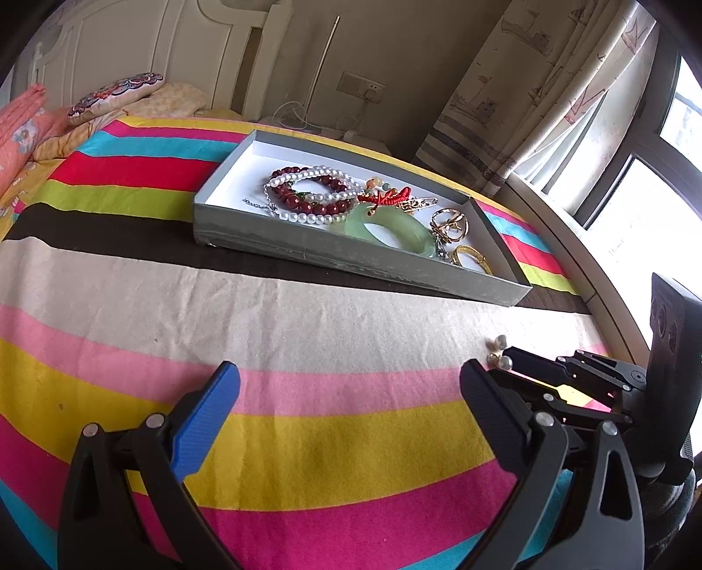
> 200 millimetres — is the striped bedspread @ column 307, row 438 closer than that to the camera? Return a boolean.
True
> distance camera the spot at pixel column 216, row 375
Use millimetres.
95 millimetres.
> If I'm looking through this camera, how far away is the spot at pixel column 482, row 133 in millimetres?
673 millimetres.
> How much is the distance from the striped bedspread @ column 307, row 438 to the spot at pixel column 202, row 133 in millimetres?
374 millimetres.
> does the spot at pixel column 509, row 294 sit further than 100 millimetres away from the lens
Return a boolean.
True
